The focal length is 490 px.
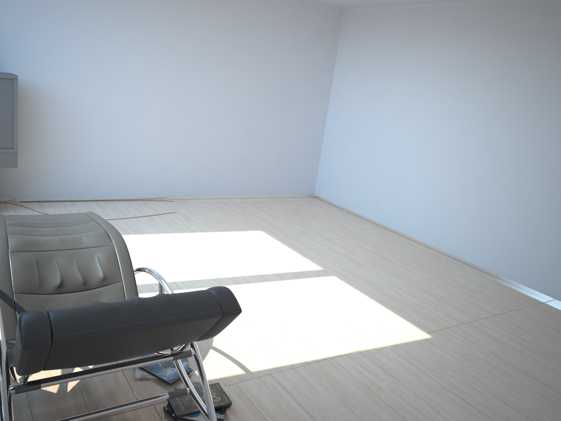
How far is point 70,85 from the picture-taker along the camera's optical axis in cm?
557

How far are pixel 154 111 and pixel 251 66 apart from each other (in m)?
1.51

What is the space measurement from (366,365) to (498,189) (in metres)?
3.05

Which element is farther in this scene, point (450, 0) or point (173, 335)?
point (450, 0)

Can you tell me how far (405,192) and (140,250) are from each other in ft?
11.6

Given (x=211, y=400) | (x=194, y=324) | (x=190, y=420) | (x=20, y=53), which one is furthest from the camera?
(x=20, y=53)

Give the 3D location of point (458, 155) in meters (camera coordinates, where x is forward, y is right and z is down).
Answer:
(5.75, 2.11, -0.65)

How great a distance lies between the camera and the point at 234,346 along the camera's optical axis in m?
3.27

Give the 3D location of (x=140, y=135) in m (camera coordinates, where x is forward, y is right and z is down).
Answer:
(6.17, -1.78, -0.96)

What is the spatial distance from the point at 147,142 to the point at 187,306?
4.87 metres

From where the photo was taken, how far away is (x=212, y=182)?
22.8 ft

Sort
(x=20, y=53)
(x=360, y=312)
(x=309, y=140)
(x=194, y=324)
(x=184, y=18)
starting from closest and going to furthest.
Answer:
(x=194, y=324), (x=360, y=312), (x=20, y=53), (x=184, y=18), (x=309, y=140)

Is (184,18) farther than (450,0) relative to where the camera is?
Yes

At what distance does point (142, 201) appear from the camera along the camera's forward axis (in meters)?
6.37

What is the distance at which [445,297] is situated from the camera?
15.2ft

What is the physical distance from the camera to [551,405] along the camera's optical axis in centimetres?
312

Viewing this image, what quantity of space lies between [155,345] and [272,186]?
19.1 feet

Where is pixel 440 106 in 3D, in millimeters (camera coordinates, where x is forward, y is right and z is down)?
(5944, 1961, -1270)

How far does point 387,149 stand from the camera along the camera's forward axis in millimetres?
6683

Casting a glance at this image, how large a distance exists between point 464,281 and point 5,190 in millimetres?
5170

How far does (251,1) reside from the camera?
6471 mm

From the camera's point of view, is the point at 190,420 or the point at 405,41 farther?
the point at 405,41

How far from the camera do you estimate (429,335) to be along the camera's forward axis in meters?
3.83
